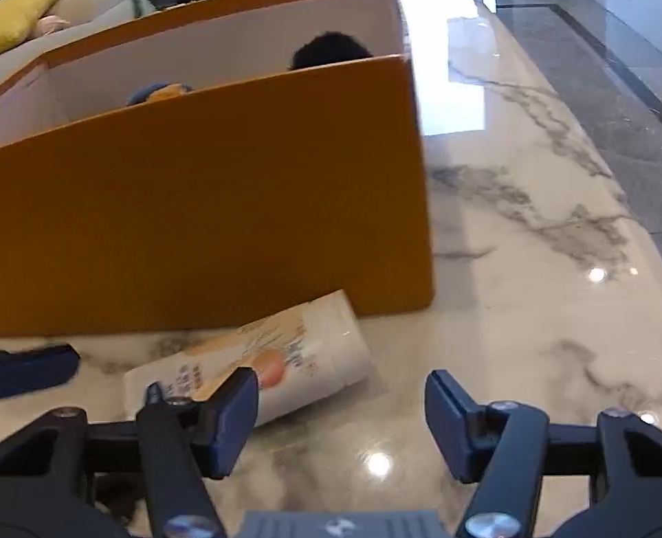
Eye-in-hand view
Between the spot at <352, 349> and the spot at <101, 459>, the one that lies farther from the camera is the spot at <352, 349>.
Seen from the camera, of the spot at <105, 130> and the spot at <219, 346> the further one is the spot at <219, 346>.
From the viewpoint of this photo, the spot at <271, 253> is 218 millimetres away.
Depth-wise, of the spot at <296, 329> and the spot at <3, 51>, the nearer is the spot at <296, 329>.
